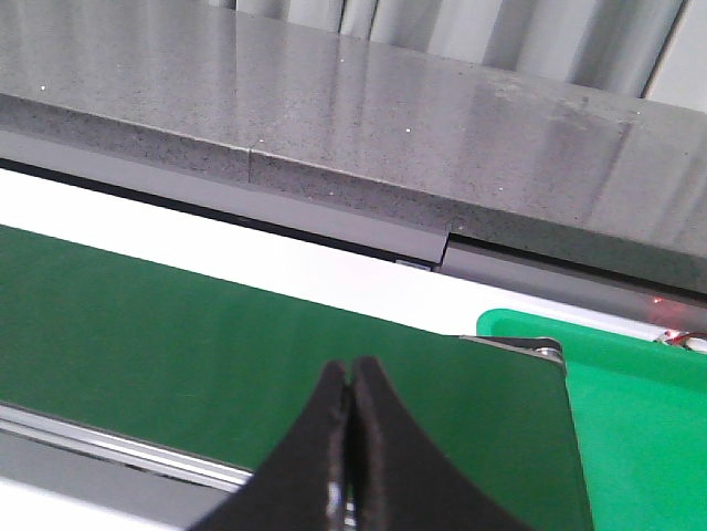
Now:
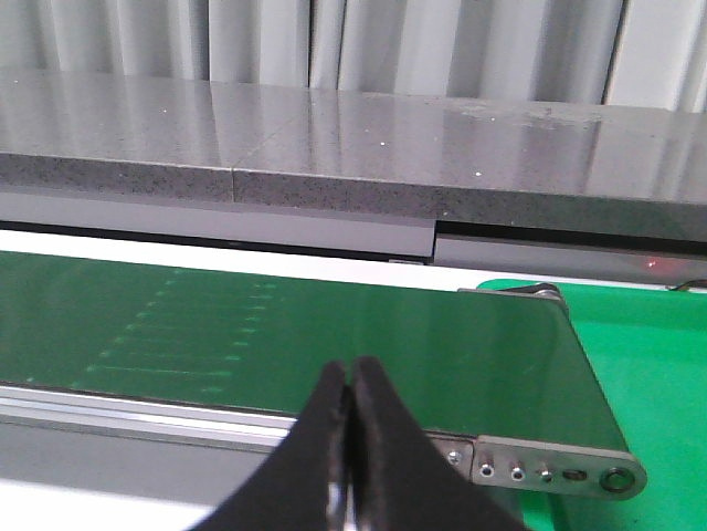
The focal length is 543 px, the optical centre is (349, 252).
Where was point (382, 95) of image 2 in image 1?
[416, 55]
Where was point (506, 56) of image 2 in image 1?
[552, 31]
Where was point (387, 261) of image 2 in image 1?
[394, 262]
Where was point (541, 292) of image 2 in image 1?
[543, 350]
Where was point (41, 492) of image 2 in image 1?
[35, 498]
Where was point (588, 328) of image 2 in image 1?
[583, 371]
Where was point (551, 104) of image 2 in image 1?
[590, 91]
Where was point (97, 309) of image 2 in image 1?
[101, 317]
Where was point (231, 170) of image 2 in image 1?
[249, 151]
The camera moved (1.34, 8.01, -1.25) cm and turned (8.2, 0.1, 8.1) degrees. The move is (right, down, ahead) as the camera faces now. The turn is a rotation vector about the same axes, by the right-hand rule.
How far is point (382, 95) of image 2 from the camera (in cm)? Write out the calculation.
Match in image 1: (416, 55)
Lens distortion: small
Without the rotation = (416, 55) rotated by (-8.2, -0.1, -8.1) degrees = (390, 132)
Parallax in y = 132 − 95 = 37 px
Pixels from centre = 132 − 252 = -120 px
Depth = (focal length × move down − pixels from centre × move ahead) / parallax = (543 × 8.01 − (-120) × (-1.25)) / 37 = (4349.43 − 150) / 37 = 4199.43 / 37 = 113.5 cm
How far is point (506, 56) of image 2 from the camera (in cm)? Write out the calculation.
Match in image 1: (552, 31)
Lens distortion: small
Without the rotation = (552, 31) rotated by (-8.2, -0.1, -8.1) degrees = (515, 93)
Parallax in y = 93 − 56 = 37 px
Pixels from centre = 93 − 252 = -159 px
Depth = (focal length × move down − pixels from centre × move ahead) / parallax = (543 × 8.01 − (-159) × (-1.25)) / 37 = (4349.43 − 198.75) / 37 = 4150.68 / 37 = 112.2 cm
